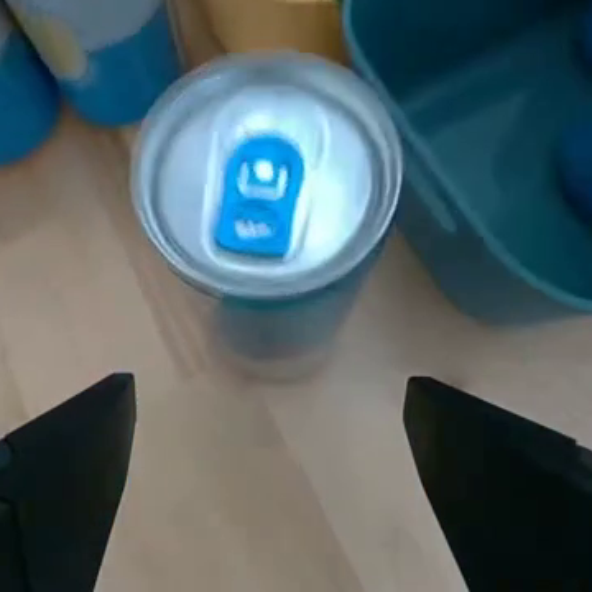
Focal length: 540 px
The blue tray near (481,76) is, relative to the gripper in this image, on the right.
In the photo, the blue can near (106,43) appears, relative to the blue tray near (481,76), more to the left.
